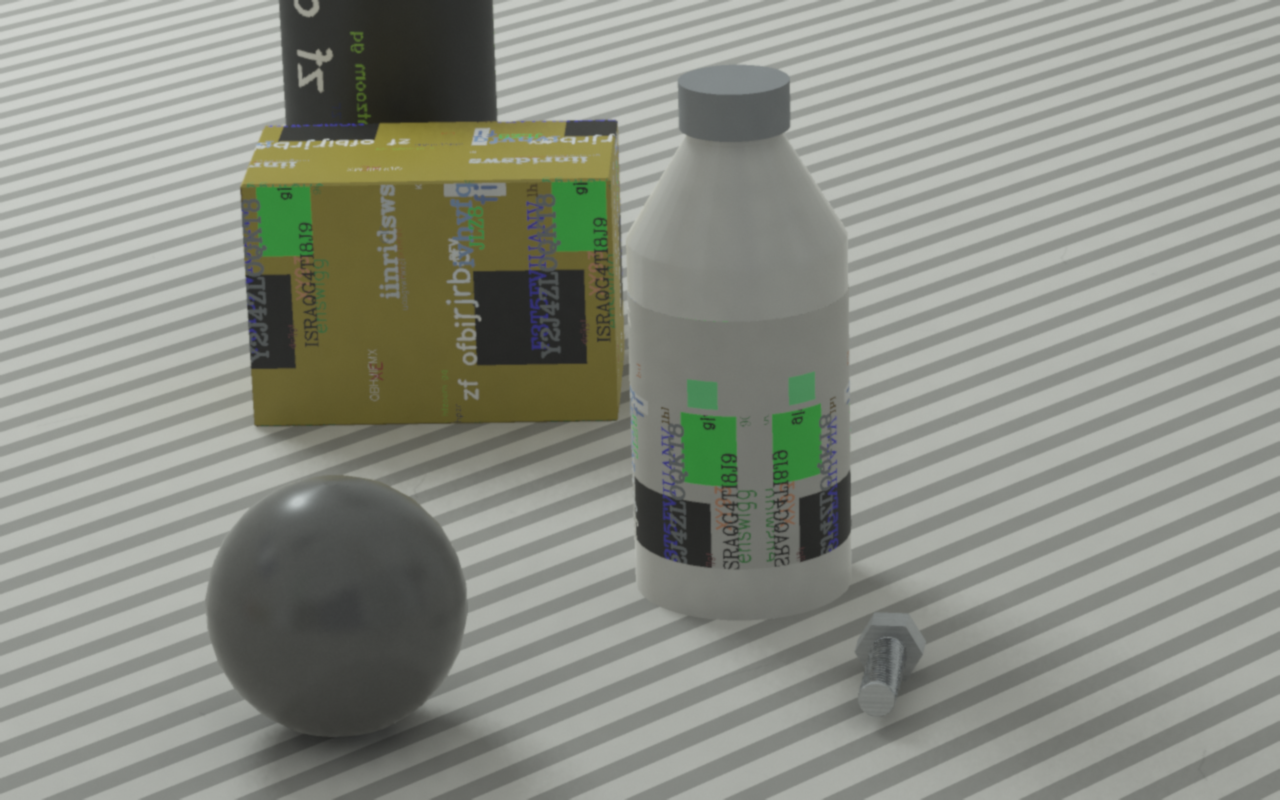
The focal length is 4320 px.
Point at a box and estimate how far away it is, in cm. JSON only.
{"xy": [434, 273], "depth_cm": 130.8}
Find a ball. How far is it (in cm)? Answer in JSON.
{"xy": [336, 606], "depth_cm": 106.8}
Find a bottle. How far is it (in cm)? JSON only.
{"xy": [739, 364], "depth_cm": 114.7}
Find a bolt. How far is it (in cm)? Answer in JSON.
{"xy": [887, 659], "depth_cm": 111.3}
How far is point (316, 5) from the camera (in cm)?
137.5
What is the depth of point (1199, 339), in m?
1.381
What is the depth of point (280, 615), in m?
1.070
